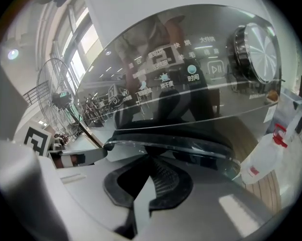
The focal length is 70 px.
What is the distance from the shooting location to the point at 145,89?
0.274 ft

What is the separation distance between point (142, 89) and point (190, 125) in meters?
0.080

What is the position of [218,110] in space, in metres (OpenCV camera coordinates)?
(0.081, -0.012, 0.070)

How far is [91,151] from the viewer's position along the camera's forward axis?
0.366 ft

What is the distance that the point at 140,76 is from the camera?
0.247ft

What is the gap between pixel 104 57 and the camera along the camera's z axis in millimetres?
70

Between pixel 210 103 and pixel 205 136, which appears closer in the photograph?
pixel 210 103

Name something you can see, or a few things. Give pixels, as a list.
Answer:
- white spray bottle (260, 163)
- round glassy door (188, 146)
- round dial (259, 44)

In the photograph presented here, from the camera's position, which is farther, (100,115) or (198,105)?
(100,115)

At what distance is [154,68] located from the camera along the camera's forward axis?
0.217 ft

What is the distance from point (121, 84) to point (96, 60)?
59 millimetres

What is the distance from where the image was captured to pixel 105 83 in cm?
9.4

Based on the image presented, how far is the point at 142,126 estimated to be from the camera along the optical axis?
12.5 cm

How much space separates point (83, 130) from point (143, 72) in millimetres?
938

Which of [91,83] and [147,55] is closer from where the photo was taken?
[147,55]

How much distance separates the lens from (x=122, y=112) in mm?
119

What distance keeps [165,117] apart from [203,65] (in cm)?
7.4

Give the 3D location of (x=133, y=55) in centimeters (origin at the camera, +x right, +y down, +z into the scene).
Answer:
(-1.8, -7.0, 6.2)
